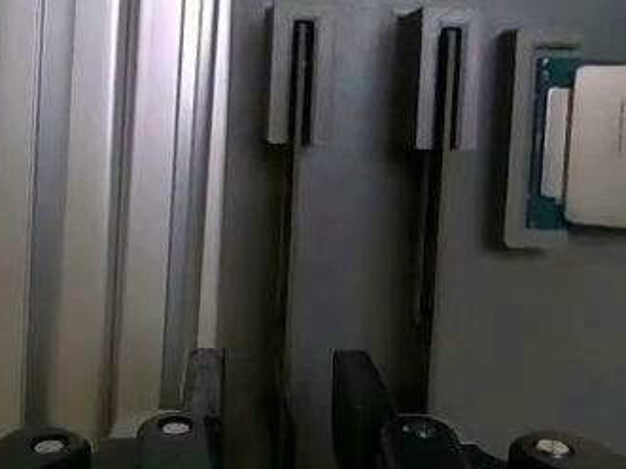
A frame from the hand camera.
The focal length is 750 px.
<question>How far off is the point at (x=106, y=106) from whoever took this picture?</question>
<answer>The point at (x=106, y=106) sits about 203mm away.</answer>
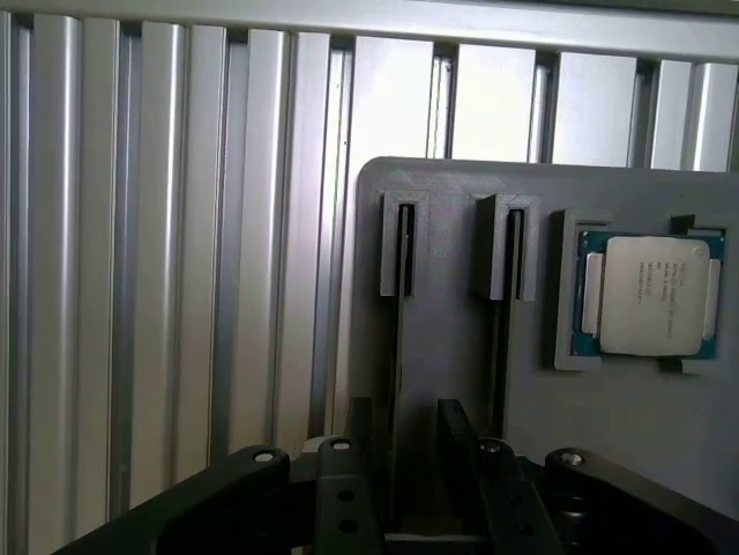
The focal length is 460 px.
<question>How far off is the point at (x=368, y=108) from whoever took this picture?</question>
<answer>The point at (x=368, y=108) sits about 175mm away.</answer>
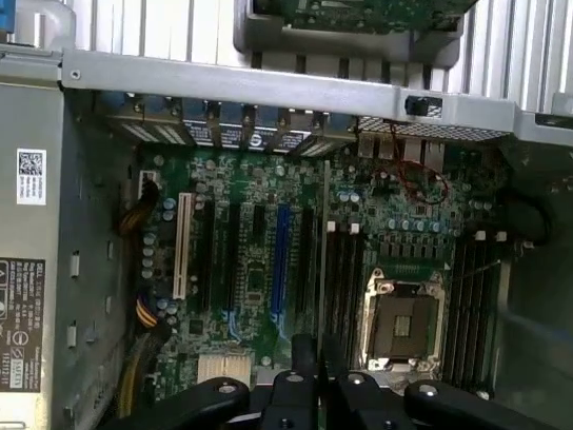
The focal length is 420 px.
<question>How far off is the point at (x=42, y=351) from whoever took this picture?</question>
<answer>The point at (x=42, y=351) sits about 199mm away.</answer>
